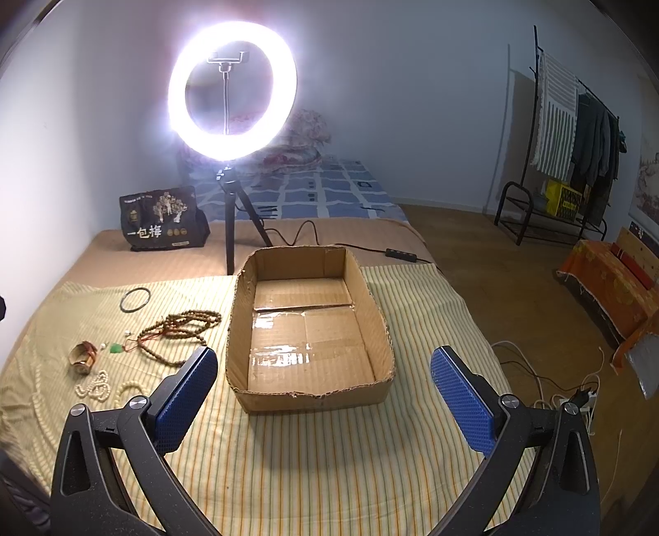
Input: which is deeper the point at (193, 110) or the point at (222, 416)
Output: point at (193, 110)
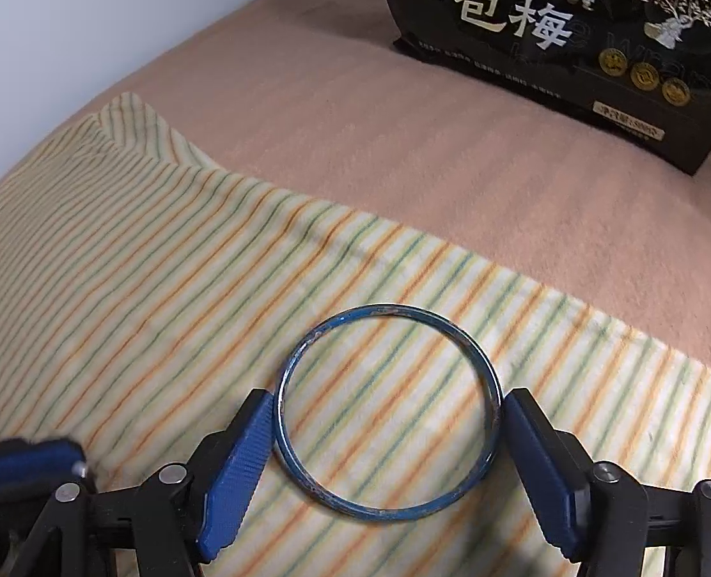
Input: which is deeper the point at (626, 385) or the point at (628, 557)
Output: point at (626, 385)
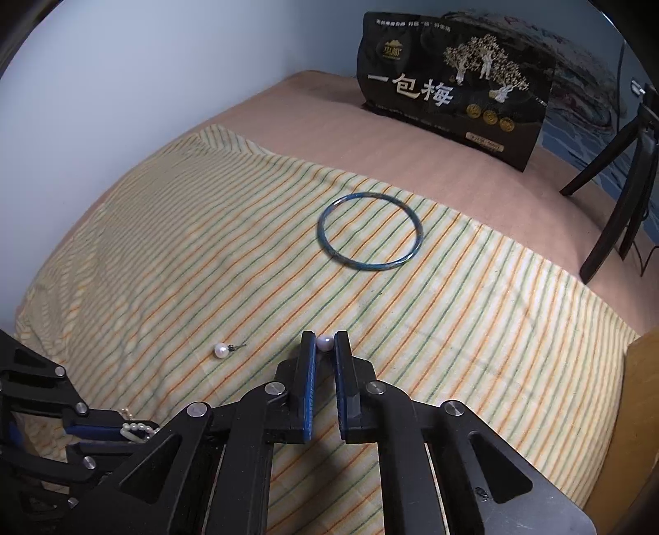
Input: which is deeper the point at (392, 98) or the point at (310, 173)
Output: point at (392, 98)
